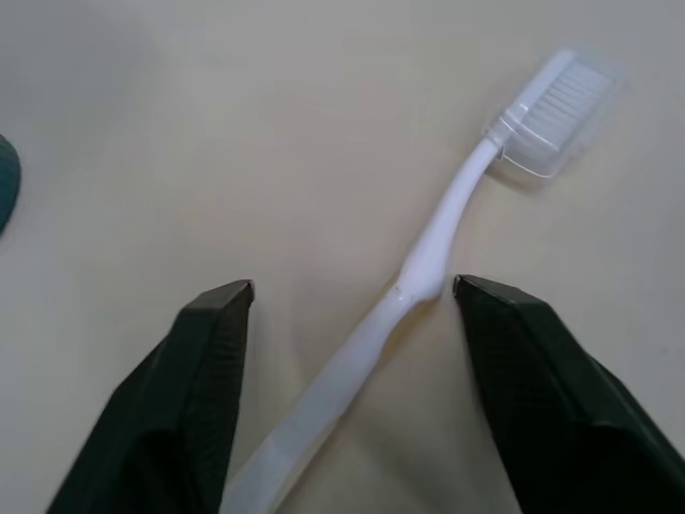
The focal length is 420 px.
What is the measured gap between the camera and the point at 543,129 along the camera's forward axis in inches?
4.24

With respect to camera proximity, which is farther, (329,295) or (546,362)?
(329,295)

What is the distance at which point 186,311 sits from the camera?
7.4cm

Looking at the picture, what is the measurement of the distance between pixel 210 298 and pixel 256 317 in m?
0.025

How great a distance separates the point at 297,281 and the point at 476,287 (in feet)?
0.141

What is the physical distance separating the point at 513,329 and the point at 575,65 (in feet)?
0.276

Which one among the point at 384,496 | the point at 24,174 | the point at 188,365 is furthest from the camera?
the point at 24,174

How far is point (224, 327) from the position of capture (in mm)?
75

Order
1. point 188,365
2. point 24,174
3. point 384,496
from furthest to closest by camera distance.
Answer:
point 24,174 → point 384,496 → point 188,365

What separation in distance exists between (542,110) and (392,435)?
0.291 ft

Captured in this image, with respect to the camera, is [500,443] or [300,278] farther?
[300,278]

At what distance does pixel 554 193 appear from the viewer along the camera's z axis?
11.1 centimetres

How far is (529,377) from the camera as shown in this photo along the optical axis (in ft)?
0.217

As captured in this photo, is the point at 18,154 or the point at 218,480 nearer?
the point at 218,480

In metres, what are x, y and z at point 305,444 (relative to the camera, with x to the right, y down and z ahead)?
(-0.007, 0.040, 0.089)

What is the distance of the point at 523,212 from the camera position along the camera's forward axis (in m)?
0.110

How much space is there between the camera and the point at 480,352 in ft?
0.276

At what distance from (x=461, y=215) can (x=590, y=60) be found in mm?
62

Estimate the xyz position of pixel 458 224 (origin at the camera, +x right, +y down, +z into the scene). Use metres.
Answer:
(0.030, -0.008, 0.106)

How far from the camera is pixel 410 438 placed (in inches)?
3.52

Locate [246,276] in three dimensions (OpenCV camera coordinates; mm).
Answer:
(-23, 5, 108)

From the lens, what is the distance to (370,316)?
95 mm

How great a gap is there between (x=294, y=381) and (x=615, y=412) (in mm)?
62
